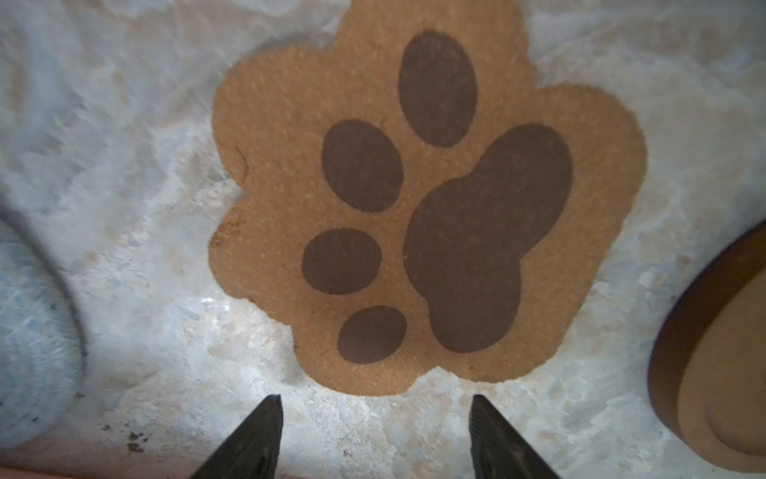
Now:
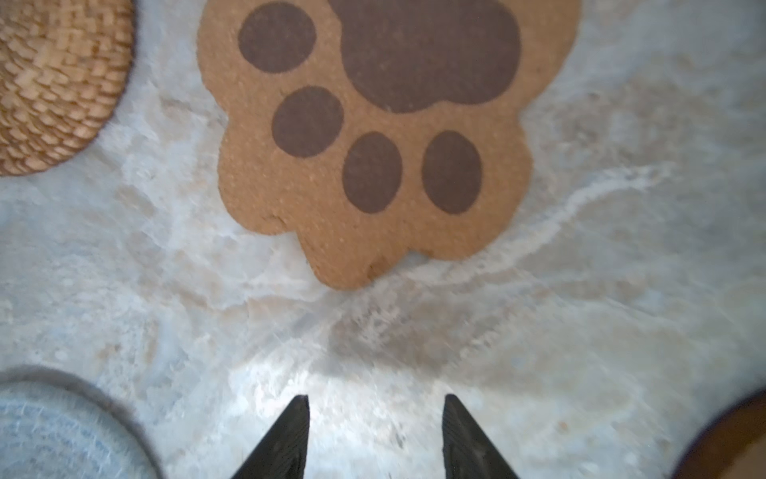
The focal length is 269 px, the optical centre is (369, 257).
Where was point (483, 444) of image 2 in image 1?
on the gripper
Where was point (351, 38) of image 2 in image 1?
moved
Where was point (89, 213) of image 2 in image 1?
out of view
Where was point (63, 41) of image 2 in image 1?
out of view
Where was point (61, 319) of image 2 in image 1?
out of view
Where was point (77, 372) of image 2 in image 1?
out of view
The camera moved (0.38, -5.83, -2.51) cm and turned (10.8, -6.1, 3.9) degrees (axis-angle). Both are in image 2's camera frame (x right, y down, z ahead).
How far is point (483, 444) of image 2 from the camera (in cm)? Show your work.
Same point in image 1: it moves with the camera, so can't triangulate
Depth by eye ≈ 6.8 cm
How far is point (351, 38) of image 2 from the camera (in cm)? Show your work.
Same point in image 1: it moved, so can't triangulate
Depth by eye ≈ 8.4 cm
